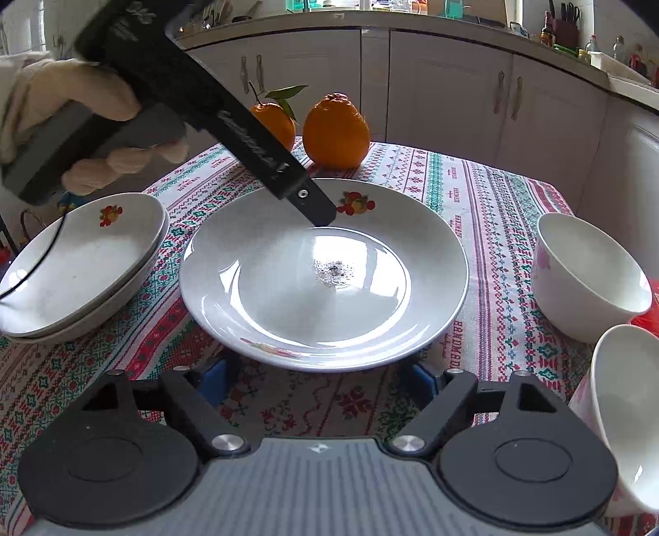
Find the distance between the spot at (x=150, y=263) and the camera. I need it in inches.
7.2
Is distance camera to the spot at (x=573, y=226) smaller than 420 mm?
yes
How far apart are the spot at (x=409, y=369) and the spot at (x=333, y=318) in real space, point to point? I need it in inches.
2.3
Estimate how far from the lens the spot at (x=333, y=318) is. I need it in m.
0.163
